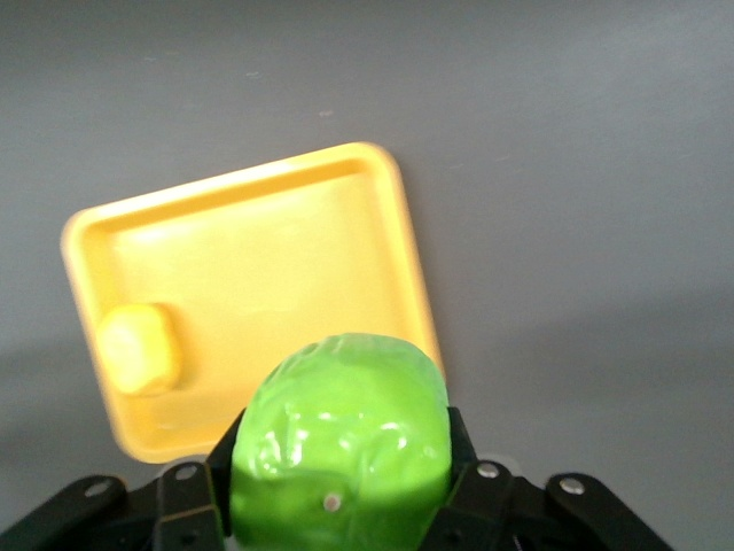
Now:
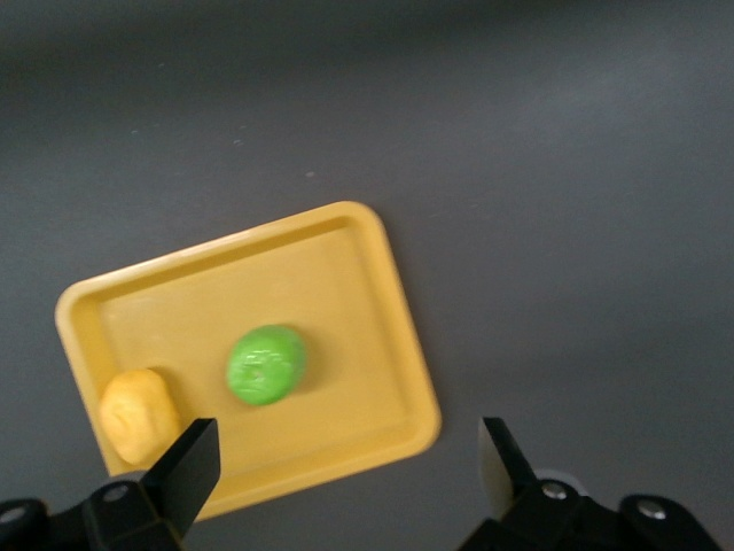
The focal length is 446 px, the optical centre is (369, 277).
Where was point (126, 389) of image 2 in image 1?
[127, 321]
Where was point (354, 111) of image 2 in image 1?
[380, 45]
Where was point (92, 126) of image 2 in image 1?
[106, 49]
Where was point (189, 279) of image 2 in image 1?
[197, 216]
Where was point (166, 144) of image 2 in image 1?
[180, 71]
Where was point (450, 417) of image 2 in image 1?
[455, 383]
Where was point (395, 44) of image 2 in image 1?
out of view
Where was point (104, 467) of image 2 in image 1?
[107, 396]
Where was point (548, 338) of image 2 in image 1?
[572, 309]
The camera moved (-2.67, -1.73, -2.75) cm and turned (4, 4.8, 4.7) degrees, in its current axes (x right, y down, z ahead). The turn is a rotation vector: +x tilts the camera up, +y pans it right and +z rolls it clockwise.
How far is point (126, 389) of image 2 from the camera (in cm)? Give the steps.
Match in image 1: (127, 321)
Lens distortion: small
With the camera's turn undone = (127, 321) rotated by (-4, -4.8, -4.7) degrees = (79, 378)
Parallax in x = 79 − 126 = -47 px
Pixels from centre = 79 − 369 = -290 px
Depth = (focal length × move right − pixels from centre × move ahead) / parallax = (446 × (-2.67) − (-290) × (-2.75)) / (-47) = (-1190.82 − 797.5) / (-47) = -1988.32 / (-47) = 42.3 cm
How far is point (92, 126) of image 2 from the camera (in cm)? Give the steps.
Match in image 1: (106, 49)
Lens distortion: small
With the camera's turn undone = (106, 49) rotated by (-4, -4.8, -4.7) degrees = (45, 100)
Parallax in x = 45 − 92 = -47 px
Pixels from centre = 45 − 369 = -324 px
Depth = (focal length × move right − pixels from centre × move ahead) / parallax = (446 × (-2.67) − (-324) × (-2.75)) / (-47) = (-1190.82 − 891) / (-47) = -2081.82 / (-47) = 44.3 cm
